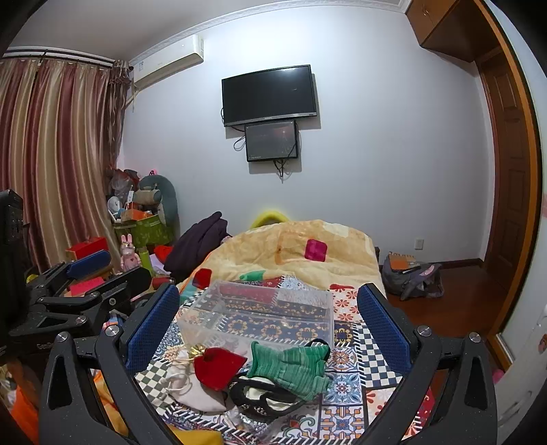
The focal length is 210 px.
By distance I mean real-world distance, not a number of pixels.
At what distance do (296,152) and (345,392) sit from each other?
4.797 ft

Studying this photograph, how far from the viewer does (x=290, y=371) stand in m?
0.227

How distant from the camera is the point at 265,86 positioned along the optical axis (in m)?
1.358

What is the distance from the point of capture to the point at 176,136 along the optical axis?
172.6 cm

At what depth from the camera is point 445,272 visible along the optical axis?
137.1 cm

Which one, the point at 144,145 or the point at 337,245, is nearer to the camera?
the point at 337,245

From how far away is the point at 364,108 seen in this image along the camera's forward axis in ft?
4.266

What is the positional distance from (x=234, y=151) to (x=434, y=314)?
1940 mm

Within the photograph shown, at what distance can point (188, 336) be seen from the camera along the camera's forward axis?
319 millimetres

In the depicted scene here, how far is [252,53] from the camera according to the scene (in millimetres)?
1353

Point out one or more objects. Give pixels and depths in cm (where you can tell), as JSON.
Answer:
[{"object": "white drawstring bag", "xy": [191, 386], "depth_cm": 23.3}, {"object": "red velvet pouch", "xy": [218, 366], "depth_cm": 25.2}, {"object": "black-rimmed eye mask", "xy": [263, 394], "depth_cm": 19.9}, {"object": "clear plastic box", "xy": [263, 311]}, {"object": "backpack", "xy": [410, 277], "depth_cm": 116.4}]

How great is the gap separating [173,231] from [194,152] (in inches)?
30.04

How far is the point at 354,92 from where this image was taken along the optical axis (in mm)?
1282

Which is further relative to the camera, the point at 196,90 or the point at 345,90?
the point at 196,90

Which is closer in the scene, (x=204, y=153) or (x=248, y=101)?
(x=248, y=101)

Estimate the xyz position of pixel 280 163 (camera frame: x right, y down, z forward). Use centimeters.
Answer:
(10.5, -48.9, 158.6)

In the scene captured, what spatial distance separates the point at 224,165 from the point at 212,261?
3.490 feet

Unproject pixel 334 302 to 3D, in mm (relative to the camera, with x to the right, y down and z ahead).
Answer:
(197, 222, 573)
